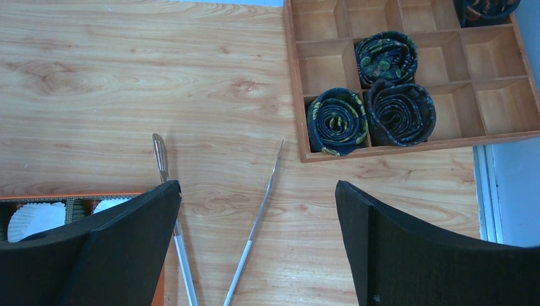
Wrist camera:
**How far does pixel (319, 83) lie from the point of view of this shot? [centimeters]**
43.4 centimeters or so.

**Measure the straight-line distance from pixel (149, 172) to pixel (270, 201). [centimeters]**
18.4 centimeters

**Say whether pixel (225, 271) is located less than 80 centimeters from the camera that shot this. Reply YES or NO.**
YES.

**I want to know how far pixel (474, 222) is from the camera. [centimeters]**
Maybe 40.1 centimeters.

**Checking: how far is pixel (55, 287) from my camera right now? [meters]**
I'd say 0.063 meters.

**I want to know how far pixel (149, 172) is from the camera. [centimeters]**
The camera is 40.4 centimeters from pixel (149, 172).

